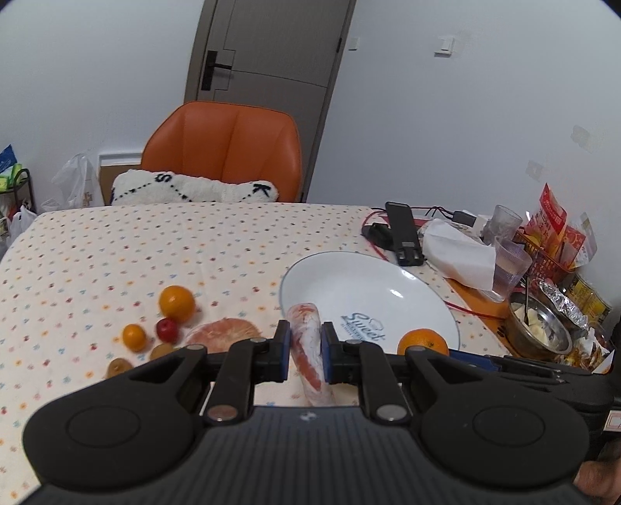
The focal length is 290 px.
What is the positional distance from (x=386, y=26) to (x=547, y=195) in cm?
120.1

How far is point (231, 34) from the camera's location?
117.1cm

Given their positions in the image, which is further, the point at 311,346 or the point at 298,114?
the point at 298,114

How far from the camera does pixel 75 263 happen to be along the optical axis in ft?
0.941

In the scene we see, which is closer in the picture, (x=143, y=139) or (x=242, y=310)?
(x=242, y=310)

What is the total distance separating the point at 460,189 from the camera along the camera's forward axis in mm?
916

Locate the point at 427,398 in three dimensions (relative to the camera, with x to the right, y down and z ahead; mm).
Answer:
(33, 38, 68)

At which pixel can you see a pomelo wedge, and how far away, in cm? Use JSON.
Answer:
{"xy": [307, 342], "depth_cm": 14.0}

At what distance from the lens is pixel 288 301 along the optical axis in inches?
11.22

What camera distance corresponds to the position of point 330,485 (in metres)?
0.039

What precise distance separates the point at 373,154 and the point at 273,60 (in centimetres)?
80.7

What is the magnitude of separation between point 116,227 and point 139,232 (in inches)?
1.82

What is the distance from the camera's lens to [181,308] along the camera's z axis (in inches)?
9.93

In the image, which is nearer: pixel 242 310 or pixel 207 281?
pixel 242 310

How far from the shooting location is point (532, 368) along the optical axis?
6.43 inches

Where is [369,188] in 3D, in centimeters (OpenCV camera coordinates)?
(30.6, -35.4, 138.5)

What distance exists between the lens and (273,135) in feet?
2.445

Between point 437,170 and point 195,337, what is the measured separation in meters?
1.058
